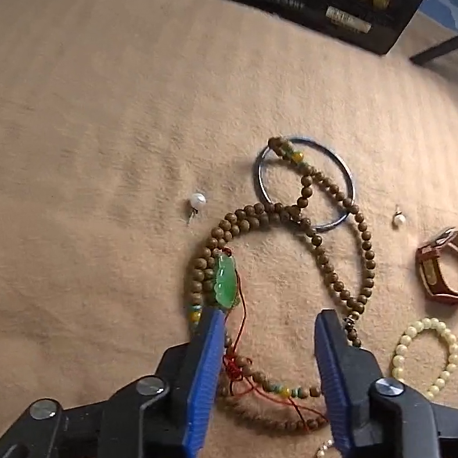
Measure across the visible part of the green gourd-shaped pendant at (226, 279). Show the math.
Real size ≈ 3.1 cm
Endpoints: (226, 253), (226, 309)
Apparent size = 309 − 253 = 56 px
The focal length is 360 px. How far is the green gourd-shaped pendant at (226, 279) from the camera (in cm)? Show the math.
Distance = focal length × real size ÷ apparent size = 360 × 3.1 ÷ 56 = 19.9 cm
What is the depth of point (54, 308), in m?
0.160
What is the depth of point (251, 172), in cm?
22.8
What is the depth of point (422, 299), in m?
0.238
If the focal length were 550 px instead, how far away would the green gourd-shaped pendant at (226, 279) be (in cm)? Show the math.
Distance = focal length × real size ÷ apparent size = 550 × 3.1 ÷ 56 = 30.4 cm
